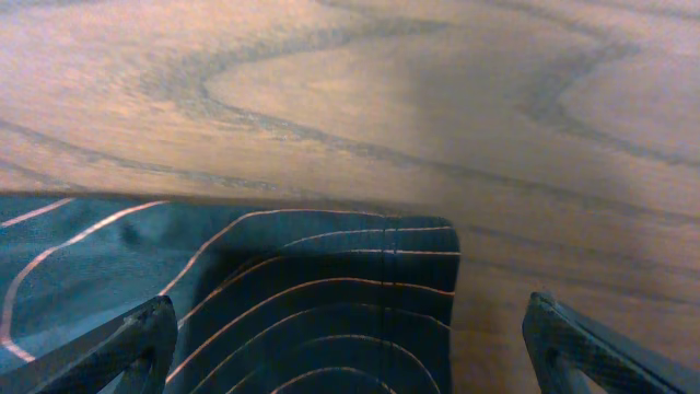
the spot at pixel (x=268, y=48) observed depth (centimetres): 13.7
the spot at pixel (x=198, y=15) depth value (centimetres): 14.1
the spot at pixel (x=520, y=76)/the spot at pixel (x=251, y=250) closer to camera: spot at pixel (x=251, y=250)
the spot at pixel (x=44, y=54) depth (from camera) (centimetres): 13.5
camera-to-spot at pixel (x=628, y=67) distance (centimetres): 13.7
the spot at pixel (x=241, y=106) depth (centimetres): 12.9
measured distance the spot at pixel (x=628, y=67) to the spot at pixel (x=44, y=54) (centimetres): 22.6
